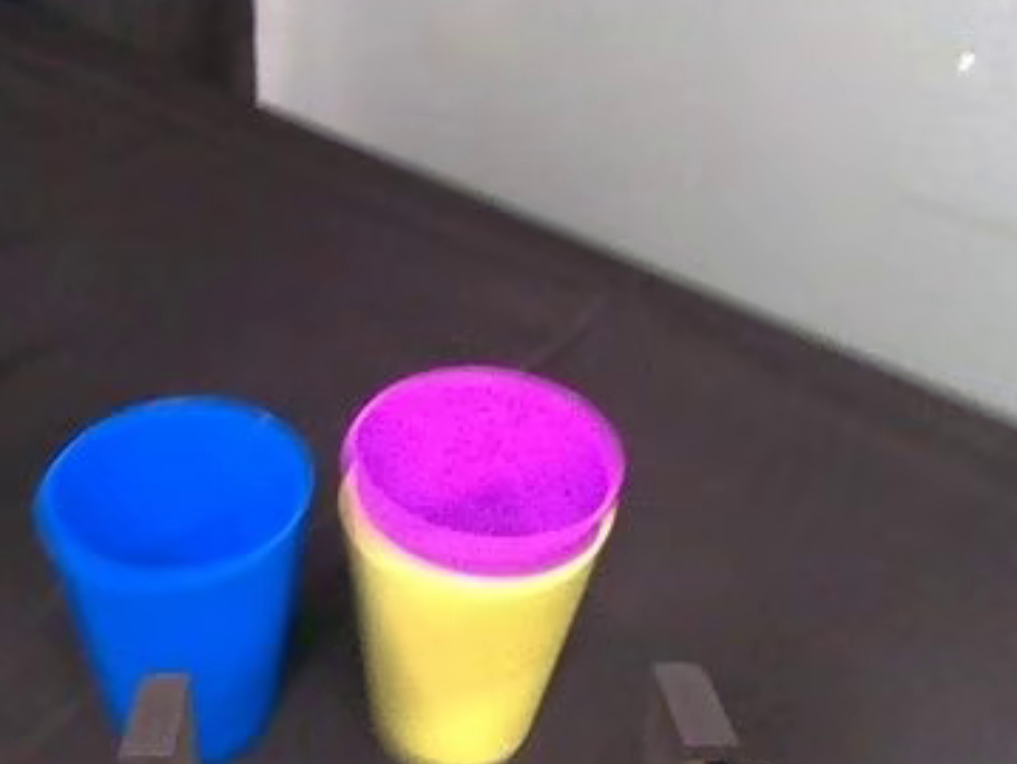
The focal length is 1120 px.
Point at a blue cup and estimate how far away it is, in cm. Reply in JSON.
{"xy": [171, 509], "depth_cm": 30.8}
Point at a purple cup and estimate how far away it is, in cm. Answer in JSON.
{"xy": [481, 467], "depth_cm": 29.6}
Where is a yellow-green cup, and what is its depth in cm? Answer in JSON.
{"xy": [461, 646], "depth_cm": 25.9}
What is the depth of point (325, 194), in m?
0.571
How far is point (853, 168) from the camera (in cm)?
69.7
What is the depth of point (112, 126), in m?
0.631
